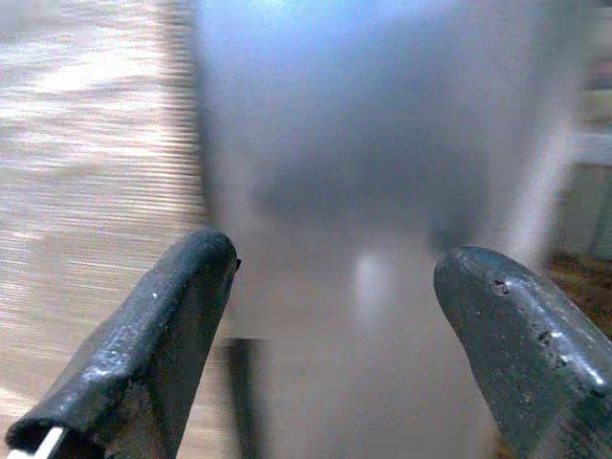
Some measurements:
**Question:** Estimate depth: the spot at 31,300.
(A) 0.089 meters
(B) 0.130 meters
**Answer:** B

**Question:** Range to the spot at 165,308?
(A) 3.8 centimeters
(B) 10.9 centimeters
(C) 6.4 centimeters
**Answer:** C

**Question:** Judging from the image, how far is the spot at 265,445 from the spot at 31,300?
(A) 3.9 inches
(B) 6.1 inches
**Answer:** A

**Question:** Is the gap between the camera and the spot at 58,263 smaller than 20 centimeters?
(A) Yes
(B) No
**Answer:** A

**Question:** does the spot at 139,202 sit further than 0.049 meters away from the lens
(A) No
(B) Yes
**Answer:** B

